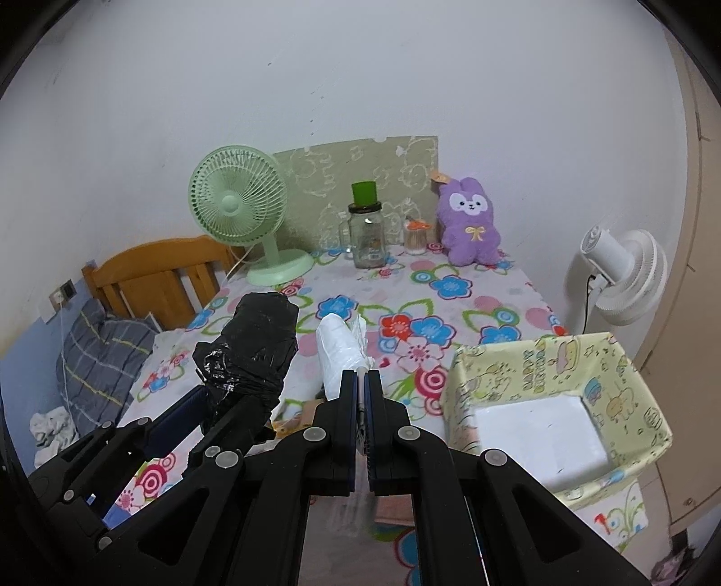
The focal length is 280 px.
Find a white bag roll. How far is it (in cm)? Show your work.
Location: (341, 349)
Edge pixels: (319, 358), (365, 350)
Apparent size = √((365 − 319)² + (358 − 350)²) = 47 px
Actual size ≈ 2.6 cm
Depth = focal length × actual size ÷ apparent size = 280 × 2.6 ÷ 47 = 15.5 cm
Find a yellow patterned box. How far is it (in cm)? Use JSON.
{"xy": [589, 367], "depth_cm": 23.0}
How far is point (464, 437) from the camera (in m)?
0.174
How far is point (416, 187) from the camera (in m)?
0.640
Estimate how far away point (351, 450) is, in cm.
7.4
